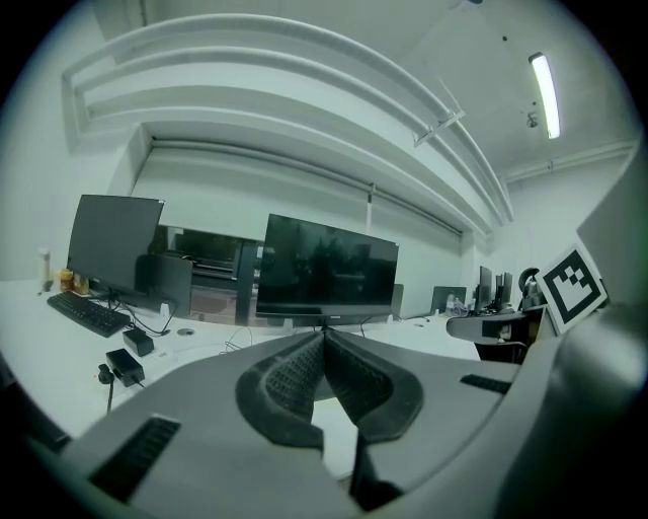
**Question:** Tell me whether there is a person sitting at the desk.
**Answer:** No, nobody is sitting at the desk.

**Question:** Of the two, the large black monitor at (326, 272) and the spot at pixel (357, 125), which one is farther back?
**Answer:** spot at pixel (357, 125)

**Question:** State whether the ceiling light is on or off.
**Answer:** The ceiling light is on.

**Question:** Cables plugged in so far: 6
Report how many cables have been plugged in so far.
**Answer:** 6 cables

**Question:** Estimate depth: the spot at pixel (340, 322). I need it in cm. Just the number.
**Answer:** 73.3

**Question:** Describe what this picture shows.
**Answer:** A fisheye view from a gripper shows a white office desk with dark monitors, a black keyboard and cables, with pipes along the wall above and a black-and-white square marker on the right.

